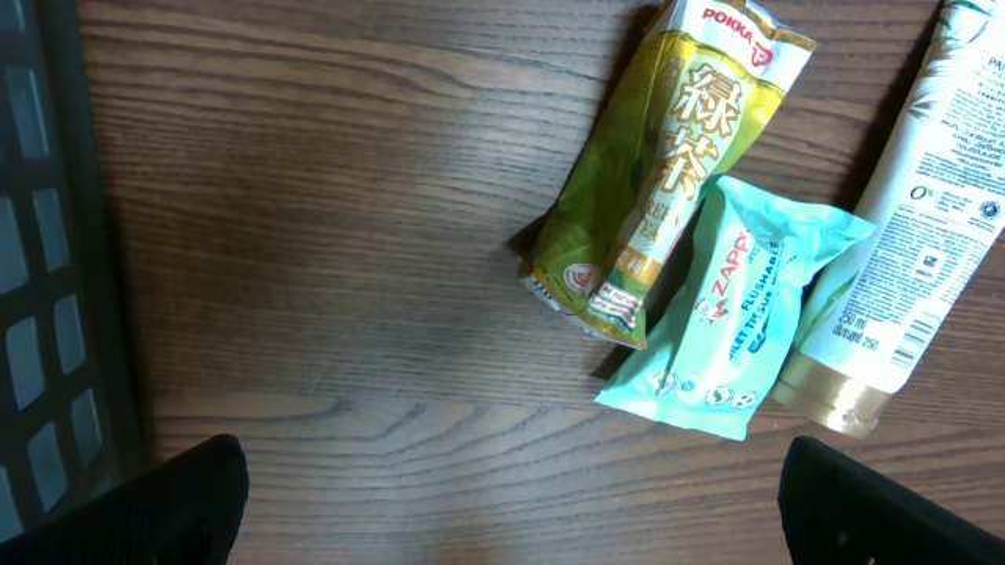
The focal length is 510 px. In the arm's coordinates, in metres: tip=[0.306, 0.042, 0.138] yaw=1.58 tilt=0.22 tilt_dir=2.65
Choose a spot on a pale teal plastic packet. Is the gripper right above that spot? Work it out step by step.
Pale teal plastic packet: at (693, 383)
Spot straight below the gripper: (469, 273)
Gap right in the picture ≈ 0.100 m
Gap up in the picture ≈ -0.046 m
Picture right, in the arm's axes = (cos(yaw), sin(yaw)) = (cos(1.58), sin(1.58)) = (-0.009, 1.000)
Picture up, in the arm's axes = (-sin(yaw), cos(yaw)) = (-1.000, -0.009)
Move = gap right · picture right + gap up · picture up = 0.100 · (-0.009, 1.000) + (-0.046) · (-1.000, -0.009) = (0.045, 0.100) m
New position = tip + move = (0.306, 0.042) + (0.045, 0.100) = (0.351, 0.142) m
Distance to move = √(0.045² + 0.100²) = 0.110 m
Lined up (within 0.02 m)? 0.110 ≥ 0.02, so no
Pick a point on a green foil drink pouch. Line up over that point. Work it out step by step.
Green foil drink pouch: at (716, 63)
Spot straight below the gripper: (469, 273)
Gap right in the picture ≈ 0.083 m
Gap up in the picture ≈ 0.085 m
Picture right, in the arm's axes = (cos(yaw), sin(yaw)) = (cos(1.58), sin(1.58)) = (-0.009, 1.000)
Picture up, in the arm's axes = (-sin(yaw), cos(yaw)) = (-1.000, -0.009)
Move = gap right · picture right + gap up · picture up = 0.083 · (-0.009, 1.000) + 0.085 · (-1.000, -0.009) = (-0.086, 0.082) m
New position = tip + move = (0.306, 0.042) + (-0.086, 0.082) = (0.220, 0.124) m
Distance to move = √((-0.086)² + 0.082²) = 0.119 m
Lined up before moving (within 0.02 m)? 0.119 ≥ 0.02, so no
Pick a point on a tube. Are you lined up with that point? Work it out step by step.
Tube: at (891, 284)
Spot straight below the gripper: (469, 273)
Gap right in the picture ≈ 0.179 m
Gap up in the picture ≈ 0.002 m
Picture right, in the arm's axes = (cos(yaw), sin(yaw)) = (cos(1.58), sin(1.58)) = (-0.009, 1.000)
Picture up, in the arm's axes = (-sin(yaw), cos(yaw)) = (-1.000, -0.009)
Move = gap right · picture right + gap up · picture up = 0.179 · (-0.009, 1.000) + 0.002 · (-1.000, -0.009) = (-0.004, 0.179) m
New position = tip + move = (0.306, 0.042) + (-0.004, 0.179) = (0.302, 0.221) m
Distance to move = √((-0.004)² + 0.179²) = 0.179 m
Lined up (within 0.02 m)? 0.179 ≥ 0.02, so no
